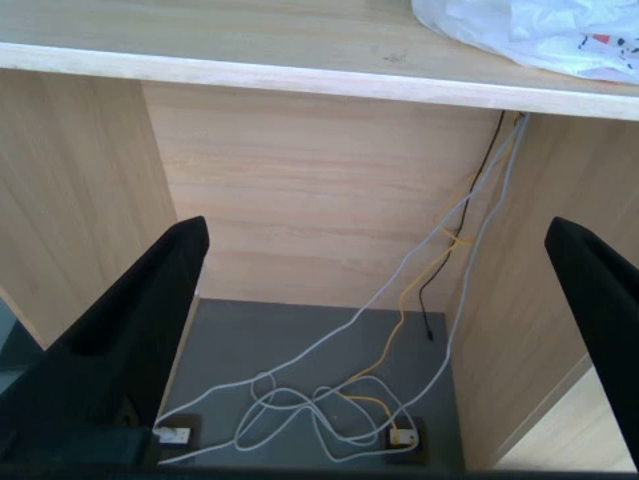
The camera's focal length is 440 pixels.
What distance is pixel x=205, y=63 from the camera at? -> around 10.8in
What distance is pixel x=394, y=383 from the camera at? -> around 46.4in
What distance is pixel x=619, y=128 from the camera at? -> around 22.7in
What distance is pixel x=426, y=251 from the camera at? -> around 44.3in
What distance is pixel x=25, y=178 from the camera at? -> around 22.8in
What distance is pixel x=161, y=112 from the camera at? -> around 36.5in
